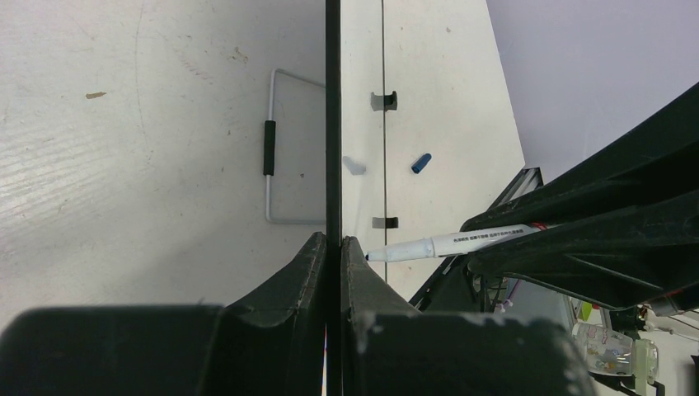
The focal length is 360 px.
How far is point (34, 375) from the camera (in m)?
0.030
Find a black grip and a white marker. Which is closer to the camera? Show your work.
Black grip: pixel (270, 124), depth ≈ 34.7 cm
White marker: pixel (462, 242), depth ≈ 15.7 cm
Compare the depths: 15.7 < 34.7
Closer: white marker
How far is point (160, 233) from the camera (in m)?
0.276
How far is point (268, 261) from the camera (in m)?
0.339
